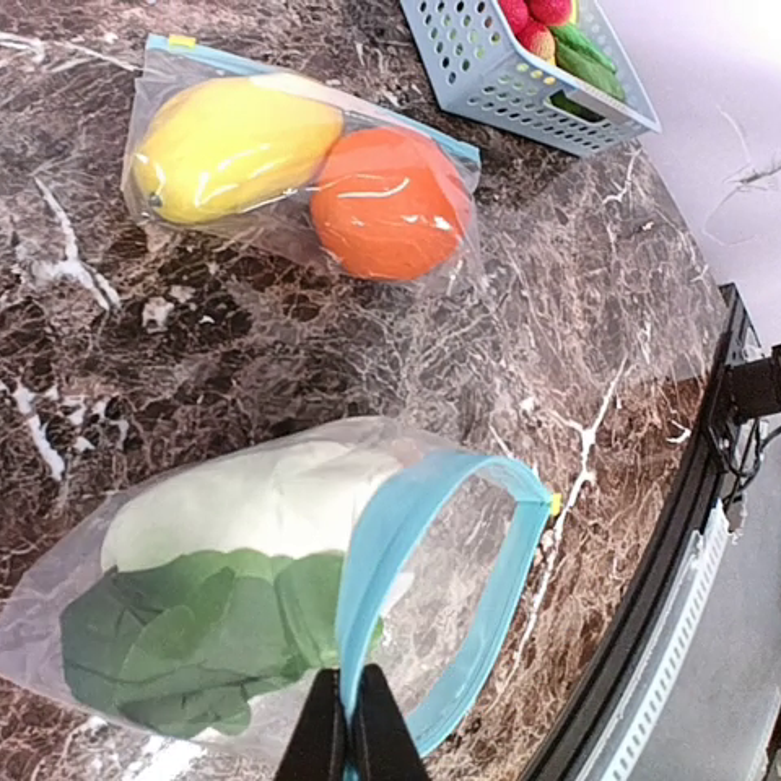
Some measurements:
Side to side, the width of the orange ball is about 6.9 centimetres.
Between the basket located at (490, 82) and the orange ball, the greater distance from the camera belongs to the basket.
